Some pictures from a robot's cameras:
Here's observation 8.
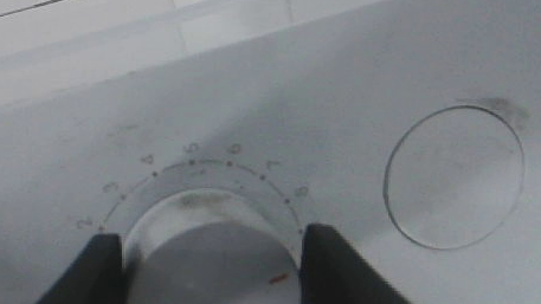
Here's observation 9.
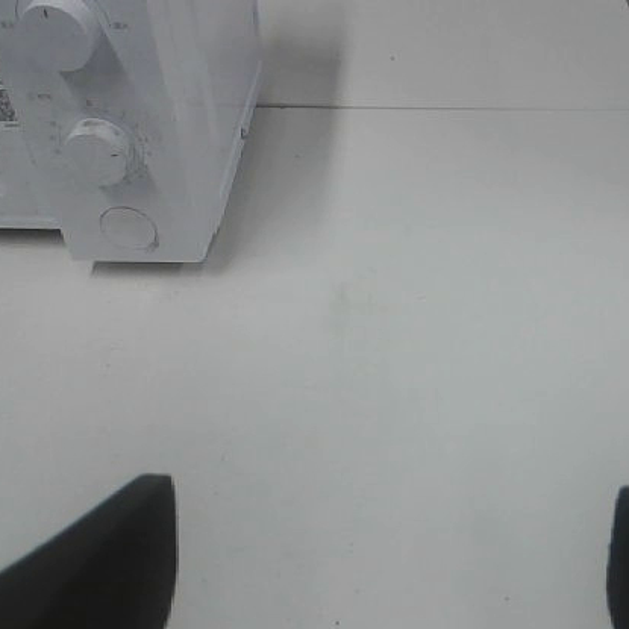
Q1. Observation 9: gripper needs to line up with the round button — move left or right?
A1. left

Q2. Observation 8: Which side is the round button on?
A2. right

